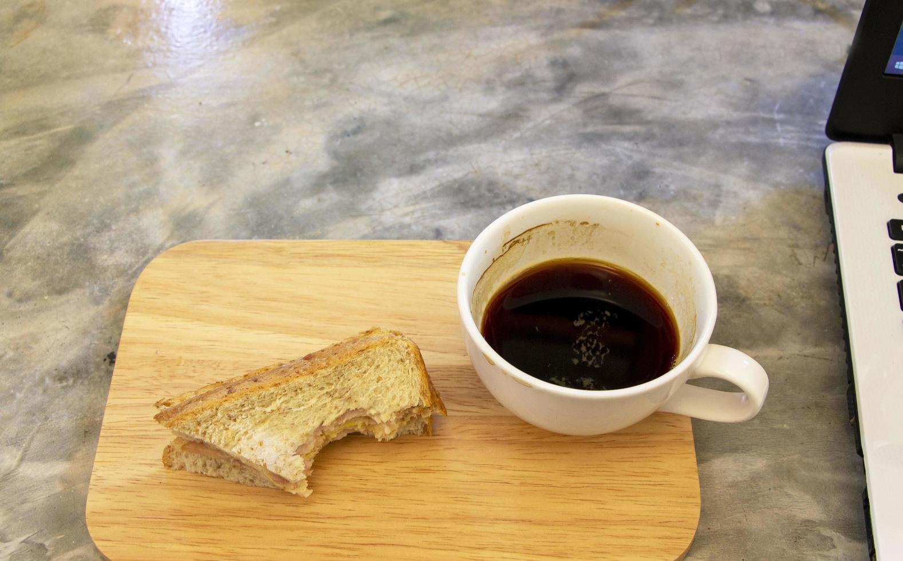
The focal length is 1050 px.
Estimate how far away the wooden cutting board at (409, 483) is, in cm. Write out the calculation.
Opposite edges: (97, 441), (695, 437)
True size ≈ 23.9 cm
Size in the image = sqrt((695 - 97)^2 + (441 - 437)^2) = 598 px
Depth = focal length * true size / size in the image = 1050 * 23.9 / 598 = 42.0 cm
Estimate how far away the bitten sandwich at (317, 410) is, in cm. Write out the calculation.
Opposite edges: (165, 467), (429, 377)
True size ≈ 11.0 cm
Size in the image = sqrt((429 - 165)^2 + (467 - 377)^2) = 279 px
Depth = focal length * true size / size in the image = 1050 * 11.0 / 279 = 41.4 cm
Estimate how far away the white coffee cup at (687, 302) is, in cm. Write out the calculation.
Opposite edges: (473, 364), (762, 366)
True size ≈ 11.3 cm
Size in the image = sqrt((762 - 473)^2 + (366 - 364)^2) = 289 px
Depth = focal length * true size / size in the image = 1050 * 11.3 / 289 = 41.1 cm
